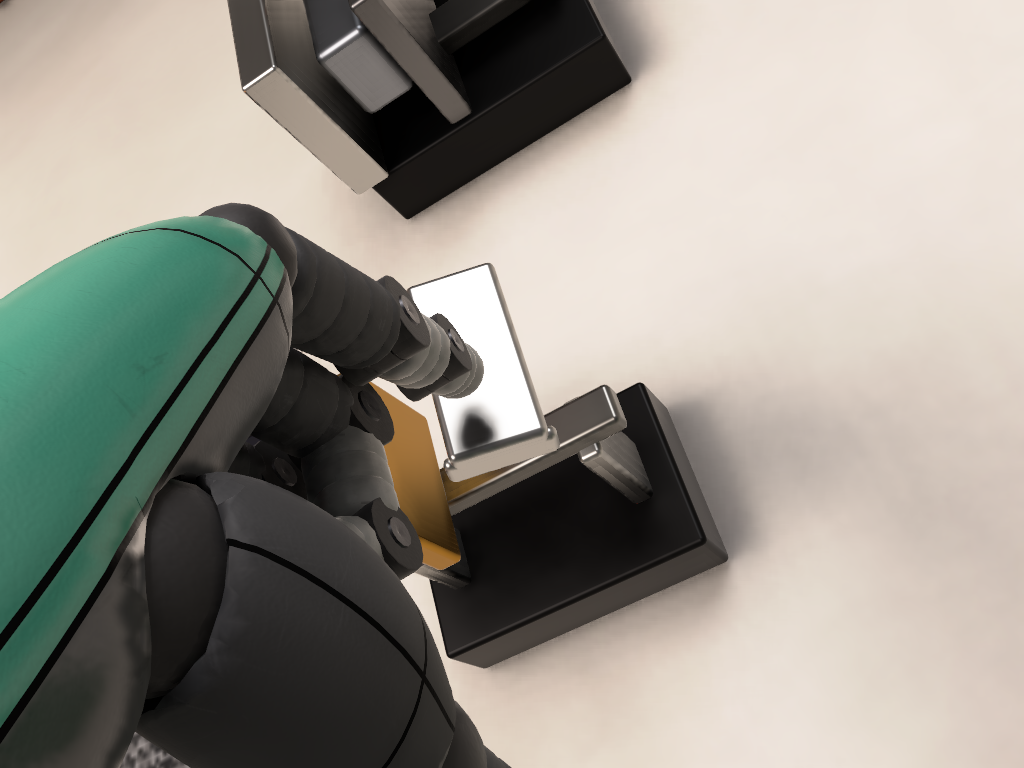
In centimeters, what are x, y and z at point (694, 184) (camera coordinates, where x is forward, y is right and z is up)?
(39.5, 7.4, 8.1)

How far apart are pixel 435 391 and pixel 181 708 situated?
12.4 centimetres

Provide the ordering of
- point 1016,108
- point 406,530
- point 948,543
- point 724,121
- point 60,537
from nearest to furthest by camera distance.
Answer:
1. point 60,537
2. point 406,530
3. point 948,543
4. point 1016,108
5. point 724,121

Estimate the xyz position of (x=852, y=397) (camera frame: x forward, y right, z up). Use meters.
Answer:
(0.329, 0.116, -0.005)

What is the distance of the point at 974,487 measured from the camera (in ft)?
0.985

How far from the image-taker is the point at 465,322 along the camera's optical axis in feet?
0.823

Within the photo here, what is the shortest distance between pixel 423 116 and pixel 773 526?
242 mm

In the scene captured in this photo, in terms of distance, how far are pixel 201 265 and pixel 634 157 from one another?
32.1 centimetres

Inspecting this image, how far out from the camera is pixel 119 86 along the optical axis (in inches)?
25.61

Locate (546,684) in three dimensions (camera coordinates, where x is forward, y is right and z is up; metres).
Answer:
(0.342, 0.012, -0.106)

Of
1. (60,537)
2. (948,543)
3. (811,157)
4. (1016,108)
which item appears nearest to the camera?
(60,537)

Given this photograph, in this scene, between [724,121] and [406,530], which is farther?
[724,121]

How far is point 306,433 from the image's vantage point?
0.174 meters

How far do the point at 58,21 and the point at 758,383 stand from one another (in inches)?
25.18

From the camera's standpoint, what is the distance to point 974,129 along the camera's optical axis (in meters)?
0.346

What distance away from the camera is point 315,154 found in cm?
41.4

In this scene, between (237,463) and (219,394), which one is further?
(237,463)

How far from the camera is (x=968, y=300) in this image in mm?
323

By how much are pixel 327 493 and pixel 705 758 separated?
0.630ft

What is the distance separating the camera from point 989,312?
319 millimetres

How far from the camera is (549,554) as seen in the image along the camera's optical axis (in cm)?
33.1

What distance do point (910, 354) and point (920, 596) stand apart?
8.1 cm

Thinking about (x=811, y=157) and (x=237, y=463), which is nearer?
(x=237, y=463)
